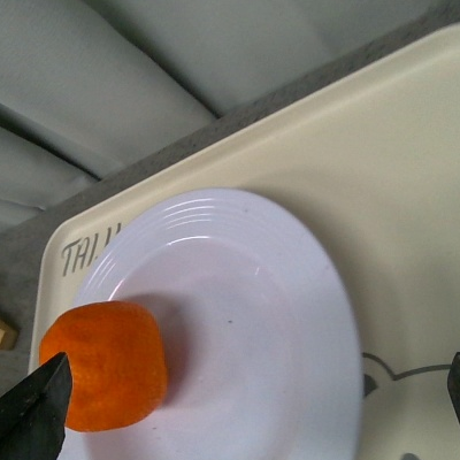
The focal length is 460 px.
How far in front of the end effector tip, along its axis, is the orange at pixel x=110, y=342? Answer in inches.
4.6
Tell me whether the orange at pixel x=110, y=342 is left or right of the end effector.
left
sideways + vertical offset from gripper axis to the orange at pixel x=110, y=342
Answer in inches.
left 2.5, down 3.6
